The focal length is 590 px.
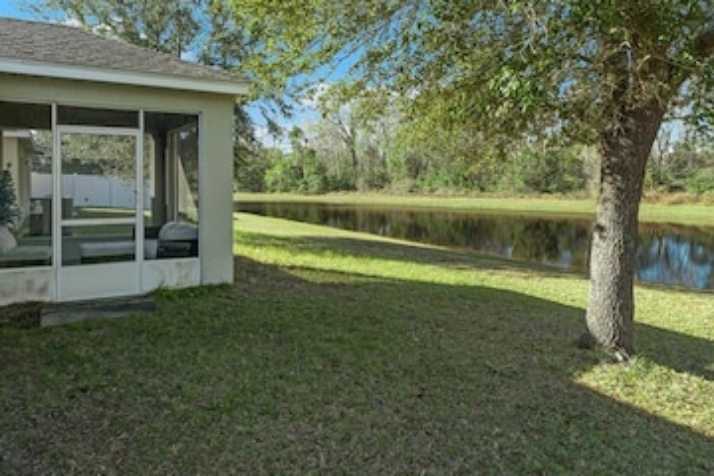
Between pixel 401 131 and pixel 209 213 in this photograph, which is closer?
pixel 401 131

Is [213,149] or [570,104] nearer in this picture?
[570,104]

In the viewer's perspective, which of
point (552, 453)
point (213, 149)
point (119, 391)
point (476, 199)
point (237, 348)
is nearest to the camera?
point (552, 453)

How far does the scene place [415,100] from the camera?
554 cm

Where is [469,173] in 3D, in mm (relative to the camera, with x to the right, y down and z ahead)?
(1477, -870, 7736)

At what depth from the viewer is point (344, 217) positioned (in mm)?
33811

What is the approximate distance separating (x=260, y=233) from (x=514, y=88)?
14524 mm

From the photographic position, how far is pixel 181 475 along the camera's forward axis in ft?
10.7

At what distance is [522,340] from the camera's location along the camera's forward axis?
6.33 metres

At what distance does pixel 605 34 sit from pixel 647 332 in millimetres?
4504

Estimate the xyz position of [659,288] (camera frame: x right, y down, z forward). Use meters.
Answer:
(6.25, 1.00, 12.38)

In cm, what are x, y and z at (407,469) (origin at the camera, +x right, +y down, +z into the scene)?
(28, 127, 341)

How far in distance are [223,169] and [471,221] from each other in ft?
83.8

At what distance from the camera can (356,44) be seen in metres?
5.20

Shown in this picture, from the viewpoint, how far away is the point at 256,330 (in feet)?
19.9

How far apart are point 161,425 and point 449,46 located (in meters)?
3.43

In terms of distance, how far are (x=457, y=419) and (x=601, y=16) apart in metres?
2.82

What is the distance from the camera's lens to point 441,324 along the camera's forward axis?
270 inches

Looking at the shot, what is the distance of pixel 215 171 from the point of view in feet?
25.1

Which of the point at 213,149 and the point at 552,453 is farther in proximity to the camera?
the point at 213,149

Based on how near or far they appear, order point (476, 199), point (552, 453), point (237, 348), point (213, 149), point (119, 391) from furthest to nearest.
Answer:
point (476, 199) > point (213, 149) > point (237, 348) > point (119, 391) > point (552, 453)

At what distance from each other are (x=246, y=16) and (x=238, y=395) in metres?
3.04

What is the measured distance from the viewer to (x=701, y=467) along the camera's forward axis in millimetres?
3637
